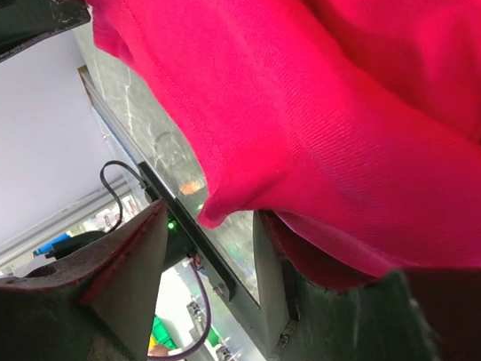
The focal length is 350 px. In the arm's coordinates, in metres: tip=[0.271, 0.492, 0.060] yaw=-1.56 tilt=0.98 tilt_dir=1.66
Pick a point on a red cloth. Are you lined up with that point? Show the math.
Red cloth: at (326, 81)
Going straight down, the gripper lands at: (209, 207)
Offset right in the image ≈ 0.030 m
Offset up in the image ≈ 0.085 m
Image right, in the arm's axes = (cos(yaw), sin(yaw)) = (cos(-1.56), sin(-1.56)) = (0.011, -1.000)
Image up, in the arm's axes = (-sin(yaw), cos(yaw)) = (1.000, 0.011)
Move = offset right × image right + offset up × image up = 0.030 × (0.011, -1.000) + 0.085 × (1.000, 0.011) = (0.085, -0.029) m
Target = tip + move = (0.271, 0.492) + (0.085, -0.029) = (0.356, 0.463) m
Distance to move = √(0.085² + (-0.029)²) = 0.090 m
Lined up (within 0.02 m)? 0.090 ≥ 0.02, so no
